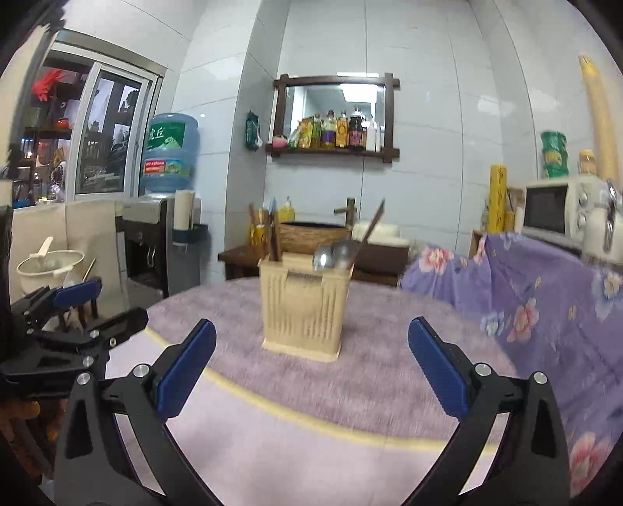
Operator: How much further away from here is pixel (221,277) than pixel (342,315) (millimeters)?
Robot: ~794 mm
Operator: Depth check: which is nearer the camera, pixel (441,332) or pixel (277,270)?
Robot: pixel (277,270)
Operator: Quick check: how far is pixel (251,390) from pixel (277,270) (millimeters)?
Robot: ~181 mm
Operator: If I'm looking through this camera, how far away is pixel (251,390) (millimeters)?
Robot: ~284 mm
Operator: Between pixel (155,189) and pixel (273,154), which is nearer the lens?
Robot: pixel (155,189)
